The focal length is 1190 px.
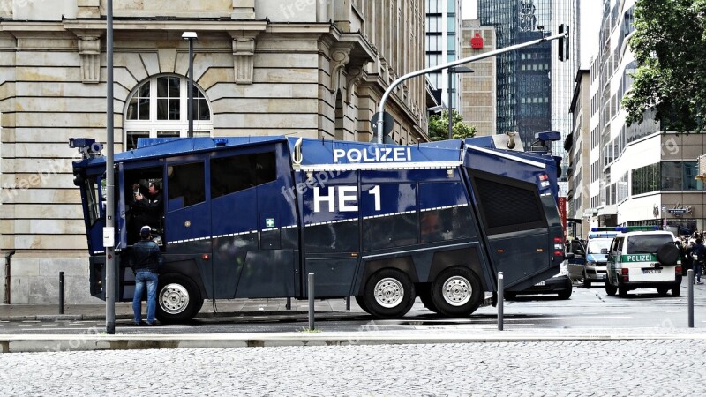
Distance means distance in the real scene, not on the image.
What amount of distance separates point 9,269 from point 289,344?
16.0 meters

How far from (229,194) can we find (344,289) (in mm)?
2742

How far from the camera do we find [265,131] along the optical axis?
30.8 metres

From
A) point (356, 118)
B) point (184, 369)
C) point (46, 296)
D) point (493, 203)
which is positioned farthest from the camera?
point (356, 118)

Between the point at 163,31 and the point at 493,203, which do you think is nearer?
the point at 493,203

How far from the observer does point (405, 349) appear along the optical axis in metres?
15.4

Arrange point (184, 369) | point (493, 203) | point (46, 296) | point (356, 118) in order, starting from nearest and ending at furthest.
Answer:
point (184, 369) < point (493, 203) < point (46, 296) < point (356, 118)

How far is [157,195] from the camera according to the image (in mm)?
21938

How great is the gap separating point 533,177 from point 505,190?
675 millimetres

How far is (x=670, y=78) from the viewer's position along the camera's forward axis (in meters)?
38.6

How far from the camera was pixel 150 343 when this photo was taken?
16.2 metres

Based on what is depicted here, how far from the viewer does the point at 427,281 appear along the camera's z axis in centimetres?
2209

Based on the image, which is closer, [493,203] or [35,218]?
[493,203]

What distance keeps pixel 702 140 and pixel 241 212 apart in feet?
175

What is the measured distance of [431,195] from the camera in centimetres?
2214

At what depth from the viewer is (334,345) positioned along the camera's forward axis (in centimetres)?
1612

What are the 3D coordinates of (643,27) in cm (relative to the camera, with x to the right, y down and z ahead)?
(953, -560, 3897)

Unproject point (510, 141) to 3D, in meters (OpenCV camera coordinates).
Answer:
(3.02, -1.09, 22.81)

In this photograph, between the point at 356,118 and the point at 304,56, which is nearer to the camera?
the point at 304,56

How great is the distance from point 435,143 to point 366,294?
3116 millimetres

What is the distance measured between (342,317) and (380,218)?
7.94ft

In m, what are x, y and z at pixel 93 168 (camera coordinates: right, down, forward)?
(-4.88, -0.56, 22.41)

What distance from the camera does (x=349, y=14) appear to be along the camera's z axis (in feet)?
114
